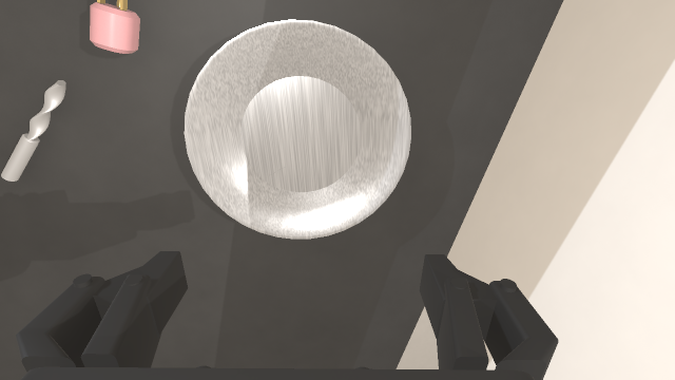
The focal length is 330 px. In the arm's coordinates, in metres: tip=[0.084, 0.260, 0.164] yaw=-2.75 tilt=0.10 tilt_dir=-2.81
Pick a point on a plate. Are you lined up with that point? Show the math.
Plate: pixel (297, 129)
Going straight down, the gripper lands at: (301, 139)
Gap right in the picture ≈ -0.002 m
Gap up in the picture ≈ 0.008 m
Picture right, in the arm's axes = (cos(yaw), sin(yaw)) = (cos(-2.75), sin(-2.75)) = (-0.924, -0.382)
Picture up, in the arm's axes = (-sin(yaw), cos(yaw)) = (0.382, -0.924)
Move = gap right × picture right + gap up × picture up = -0.002 × (-0.924, -0.382) + 0.008 × (0.382, -0.924) = (0.005, -0.007) m
Goal = tip + move = (0.084, 0.260) + (0.005, -0.007) = (0.089, 0.253) m
Distance to move = √(0.005² + (-0.007)²) = 0.009 m
Lined up (within 0.02 m)? 0.009 < 0.02, so yes
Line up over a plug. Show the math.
Plug: pixel (114, 26)
Going straight down, the gripper lands at: (301, 139)
Gap right in the picture ≈ -0.112 m
Gap up in the picture ≈ 0.079 m
Picture right, in the arm's axes = (cos(yaw), sin(yaw)) = (cos(-2.75), sin(-2.75)) = (-0.924, -0.382)
Picture up, in the arm's axes = (-sin(yaw), cos(yaw)) = (0.382, -0.924)
Move = gap right × picture right + gap up × picture up = -0.112 × (-0.924, -0.382) + 0.079 × (0.382, -0.924) = (0.134, -0.030) m
Goal = tip + move = (0.084, 0.260) + (0.134, -0.030) = (0.218, 0.230) m
Distance to move = √(0.134² + (-0.030)²) = 0.137 m
Lined up already (within 0.02 m)? 0.137 ≥ 0.02, so no
